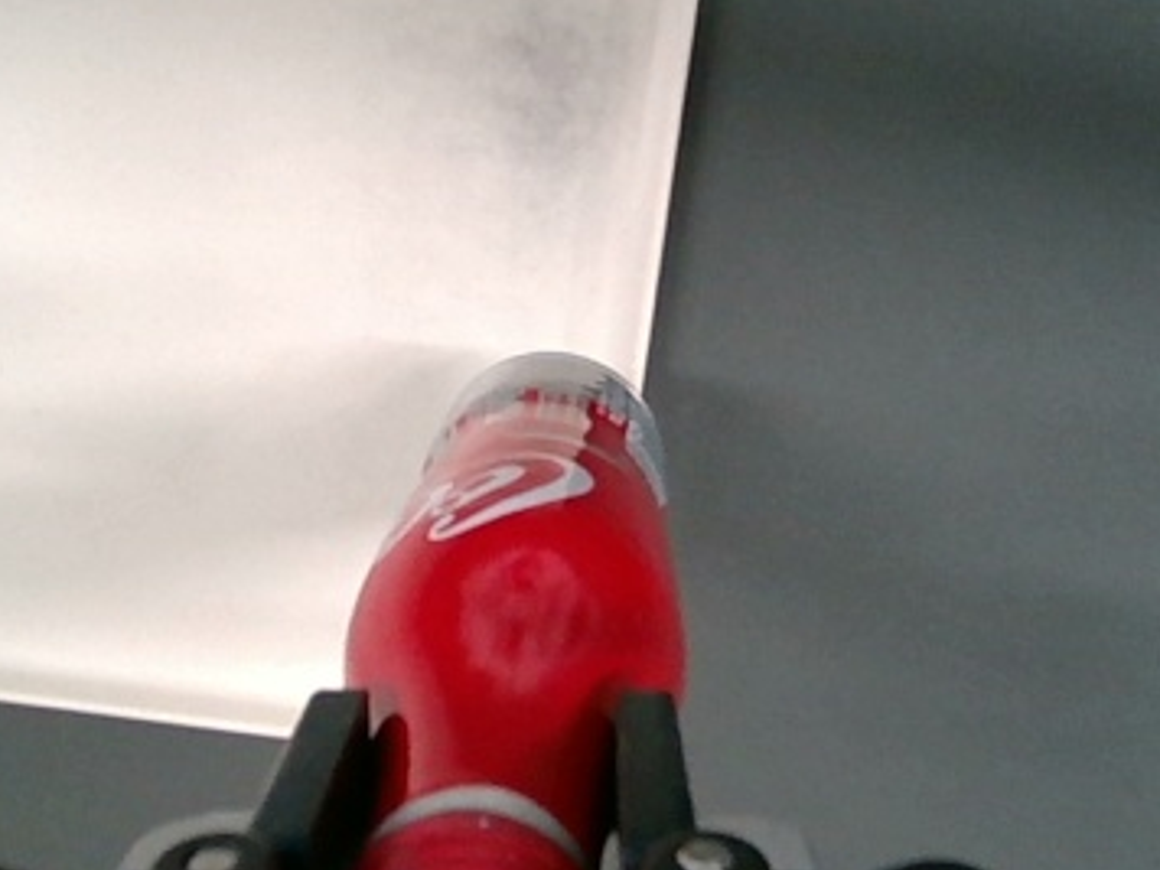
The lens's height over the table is 35.9 centimetres.
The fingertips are 21.2 centimetres off the table.
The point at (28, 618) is 0.0 centimetres above the table.
